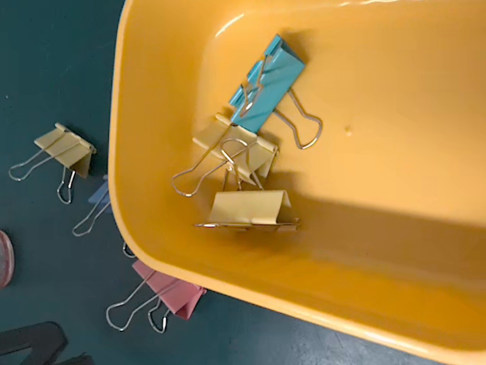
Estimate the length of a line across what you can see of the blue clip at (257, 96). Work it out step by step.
Real size ≈ 5.1 cm
Opposite edges: (238, 125), (290, 50)
Apparent size = √((290 - 238)² + (125 - 50)²) = 91 px
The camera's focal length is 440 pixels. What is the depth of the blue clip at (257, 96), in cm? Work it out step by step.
Depth = focal length × real size / apparent size = 440 × 5.1 / 91 = 24.7 cm
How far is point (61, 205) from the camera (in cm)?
39.4
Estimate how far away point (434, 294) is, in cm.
21.4
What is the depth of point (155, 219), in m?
0.263
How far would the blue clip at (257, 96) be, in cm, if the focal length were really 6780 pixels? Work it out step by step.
Depth = focal length × real size / apparent size = 6780 × 5.1 / 91 = 380.0 cm
